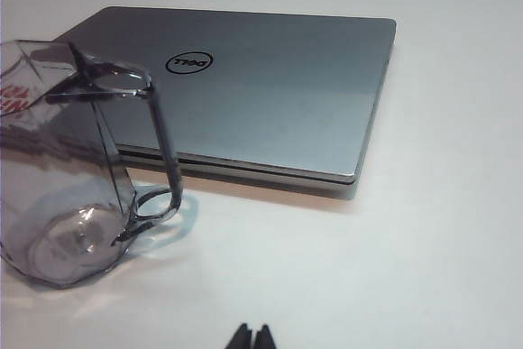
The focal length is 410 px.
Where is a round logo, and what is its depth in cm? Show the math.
Position in the image: (185, 63)
Opposite edges: (166, 62), (211, 62)
Size in the image = 211 - 166 = 45 px
Physical size ≈ 4.0 cm
Distance = focal length * physical size / size in the image = 410 * 4.0 / 45 = 36.4 cm
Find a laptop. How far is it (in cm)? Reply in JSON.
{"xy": [269, 95], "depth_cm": 30.2}
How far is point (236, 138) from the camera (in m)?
0.266
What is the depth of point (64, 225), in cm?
19.7
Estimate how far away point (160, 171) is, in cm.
27.6
